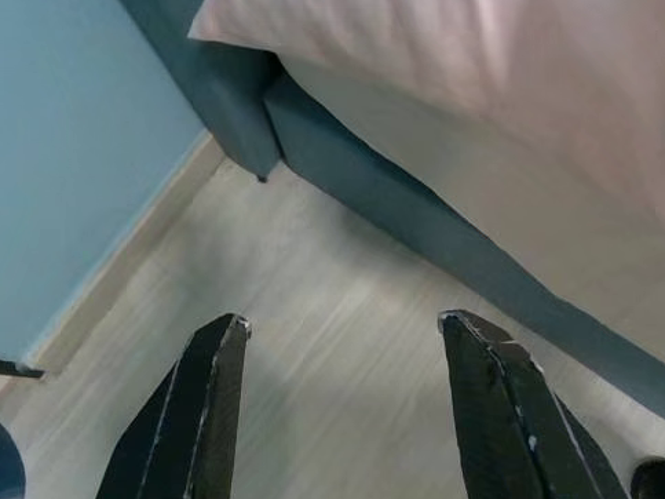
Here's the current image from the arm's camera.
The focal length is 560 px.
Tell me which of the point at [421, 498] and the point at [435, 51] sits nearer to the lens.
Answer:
point at [435, 51]
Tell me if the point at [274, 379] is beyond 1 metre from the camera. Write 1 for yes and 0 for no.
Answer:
0
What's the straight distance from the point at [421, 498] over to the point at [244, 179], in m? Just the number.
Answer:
0.498
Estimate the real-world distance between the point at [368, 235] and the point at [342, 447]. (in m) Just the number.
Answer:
0.283
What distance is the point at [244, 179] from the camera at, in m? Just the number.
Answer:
0.845
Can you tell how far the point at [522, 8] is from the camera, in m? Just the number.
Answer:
0.276
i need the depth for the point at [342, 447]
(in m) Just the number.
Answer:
0.700
